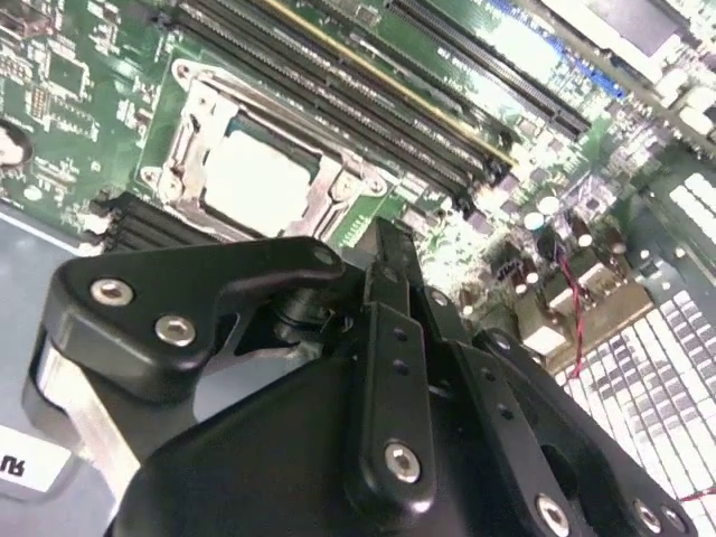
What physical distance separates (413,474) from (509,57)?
0.16 metres

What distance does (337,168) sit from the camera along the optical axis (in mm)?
197

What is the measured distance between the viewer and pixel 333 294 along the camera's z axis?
111 mm

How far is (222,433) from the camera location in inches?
2.43

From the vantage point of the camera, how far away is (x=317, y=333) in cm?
11.2

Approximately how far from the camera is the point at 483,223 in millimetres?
209

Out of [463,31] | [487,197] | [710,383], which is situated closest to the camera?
[463,31]

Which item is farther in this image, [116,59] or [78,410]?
[116,59]

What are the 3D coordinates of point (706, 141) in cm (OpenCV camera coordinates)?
(13.4, -4.8, 16.7)

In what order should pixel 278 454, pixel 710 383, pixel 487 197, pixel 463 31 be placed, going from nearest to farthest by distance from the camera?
pixel 278 454, pixel 463 31, pixel 487 197, pixel 710 383

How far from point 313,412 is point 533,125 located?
6.14 inches

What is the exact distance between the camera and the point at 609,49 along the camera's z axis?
10.1 centimetres

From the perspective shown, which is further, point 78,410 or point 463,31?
point 463,31

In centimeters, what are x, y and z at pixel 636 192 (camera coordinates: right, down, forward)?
(12.3, -3.2, 19.3)

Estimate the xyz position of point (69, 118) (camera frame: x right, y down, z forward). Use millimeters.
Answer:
(-133, -69, 203)

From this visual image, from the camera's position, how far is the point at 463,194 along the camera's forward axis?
19.5 centimetres

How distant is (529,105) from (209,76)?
12.9 cm

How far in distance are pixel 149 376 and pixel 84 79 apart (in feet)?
0.60

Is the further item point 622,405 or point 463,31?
point 622,405

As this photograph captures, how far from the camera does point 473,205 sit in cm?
19.0

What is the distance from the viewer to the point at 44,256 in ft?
0.76

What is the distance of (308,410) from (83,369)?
35 millimetres

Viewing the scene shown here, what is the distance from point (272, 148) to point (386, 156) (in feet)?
0.16
